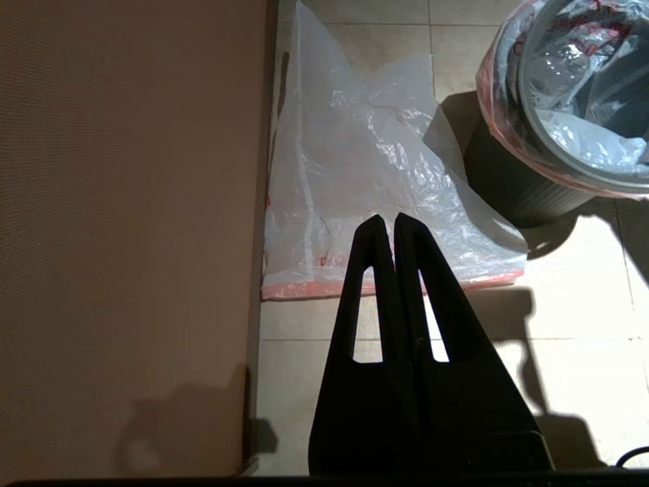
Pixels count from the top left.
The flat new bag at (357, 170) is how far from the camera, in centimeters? Close to 66.5 centimetres.
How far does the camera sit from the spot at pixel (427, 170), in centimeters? The spot at pixel (427, 170) sits about 65.2 centimetres away.
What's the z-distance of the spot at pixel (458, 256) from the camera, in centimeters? Approximately 67.4 centimetres.
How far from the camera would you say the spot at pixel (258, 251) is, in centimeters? Estimated at 69.4 centimetres.
